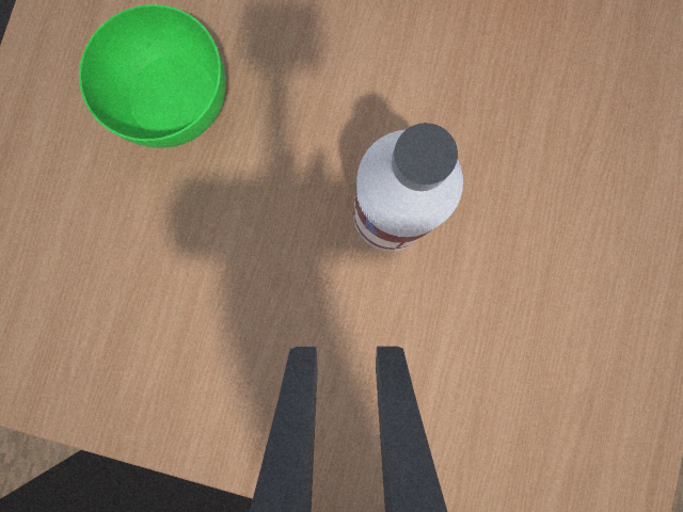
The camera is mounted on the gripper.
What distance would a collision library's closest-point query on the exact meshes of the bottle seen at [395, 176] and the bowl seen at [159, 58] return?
131 mm

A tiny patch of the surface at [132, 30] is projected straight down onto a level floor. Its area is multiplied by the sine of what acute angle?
12 deg

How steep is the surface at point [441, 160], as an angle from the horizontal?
0 deg

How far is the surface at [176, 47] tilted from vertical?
41 deg

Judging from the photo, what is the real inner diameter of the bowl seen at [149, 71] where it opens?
107 mm

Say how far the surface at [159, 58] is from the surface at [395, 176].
280 mm

